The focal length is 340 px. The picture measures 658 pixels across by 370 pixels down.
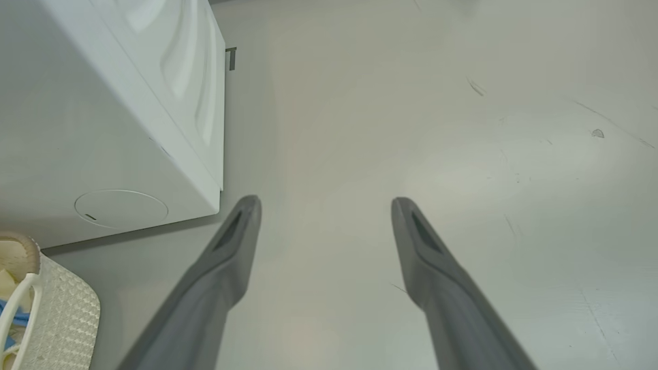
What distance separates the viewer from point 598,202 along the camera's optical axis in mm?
420

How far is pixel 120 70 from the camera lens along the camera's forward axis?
261 millimetres

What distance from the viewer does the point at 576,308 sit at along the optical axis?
1.177ft

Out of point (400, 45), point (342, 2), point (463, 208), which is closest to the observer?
point (463, 208)

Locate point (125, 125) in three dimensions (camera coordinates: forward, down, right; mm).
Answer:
(279, -52, -177)

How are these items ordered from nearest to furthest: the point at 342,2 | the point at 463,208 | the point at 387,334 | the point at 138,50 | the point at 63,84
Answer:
the point at 63,84 < the point at 138,50 < the point at 387,334 < the point at 463,208 < the point at 342,2

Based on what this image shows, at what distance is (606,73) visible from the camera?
0.534 m

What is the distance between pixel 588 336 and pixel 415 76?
0.423 m

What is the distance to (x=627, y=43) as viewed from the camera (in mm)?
565

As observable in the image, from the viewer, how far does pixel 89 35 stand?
22.7 centimetres

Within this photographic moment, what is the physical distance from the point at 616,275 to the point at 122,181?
1.768ft

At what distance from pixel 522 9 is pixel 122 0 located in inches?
27.14

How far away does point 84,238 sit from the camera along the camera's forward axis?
1.383 ft

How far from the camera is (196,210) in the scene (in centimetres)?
41.6

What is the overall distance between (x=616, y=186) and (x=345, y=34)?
0.502 meters

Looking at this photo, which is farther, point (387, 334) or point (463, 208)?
point (463, 208)

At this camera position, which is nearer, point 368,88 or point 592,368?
point 592,368

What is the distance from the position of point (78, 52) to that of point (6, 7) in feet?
0.147

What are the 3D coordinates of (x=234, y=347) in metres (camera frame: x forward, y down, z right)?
(0.370, 0.179, -0.104)

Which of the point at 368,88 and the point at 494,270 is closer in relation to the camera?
the point at 494,270

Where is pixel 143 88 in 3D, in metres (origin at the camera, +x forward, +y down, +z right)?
(0.295, -0.089, -0.171)

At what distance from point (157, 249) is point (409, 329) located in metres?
0.332

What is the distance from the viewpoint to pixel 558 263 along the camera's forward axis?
0.385m
